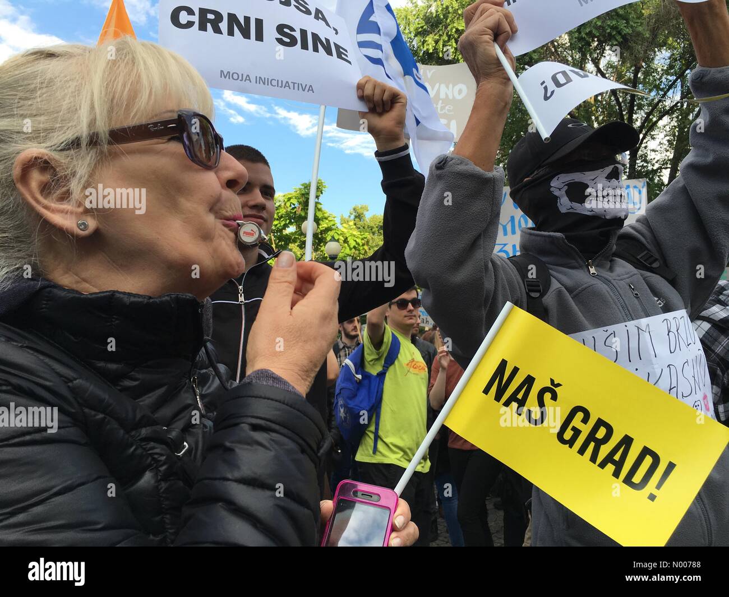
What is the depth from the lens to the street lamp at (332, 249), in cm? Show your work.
Edges: (333, 237), (333, 259)
Actual span across the view: about 29.7 cm
Apparent span = 259 - 237 = 22 px
Focal length: about 570 px
Distance = focal length * actual span / apparent span = 570 * 29.7 / 22 = 769.5 cm
